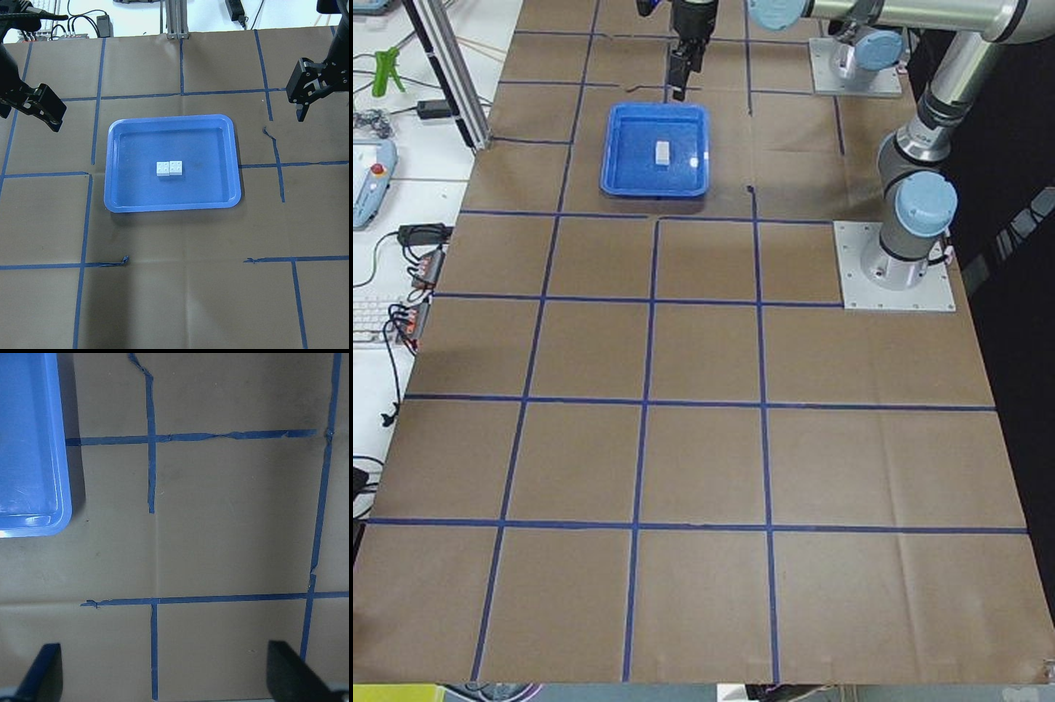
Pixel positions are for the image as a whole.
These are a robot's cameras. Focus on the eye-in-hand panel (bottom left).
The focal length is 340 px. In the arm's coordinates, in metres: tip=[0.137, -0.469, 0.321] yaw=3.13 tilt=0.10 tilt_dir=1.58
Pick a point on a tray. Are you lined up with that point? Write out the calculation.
Tray: pixel (13, 476)
Going straight down, the gripper lands at: (145, 519)
Offset right in the image ≈ -0.180 m
Offset up in the image ≈ 0.065 m
Image right, in the arm's axes = (cos(yaw), sin(yaw)) = (cos(3.13), sin(3.13)) = (-1.000, 0.012)
Image up, in the arm's axes = (-sin(yaw), cos(yaw)) = (-0.012, -1.000)
Move = offset right · image right + offset up · image up = -0.180 · (-1.000, 0.012) + 0.065 · (-0.012, -1.000) = (0.179, -0.067) m
New position = tip + move = (0.137, -0.469) + (0.179, -0.067) = (0.316, -0.536) m
Distance to move = √(0.179² + (-0.067)²) = 0.191 m
Lined up (within 0.02 m)? 0.191 ≥ 0.02, so no
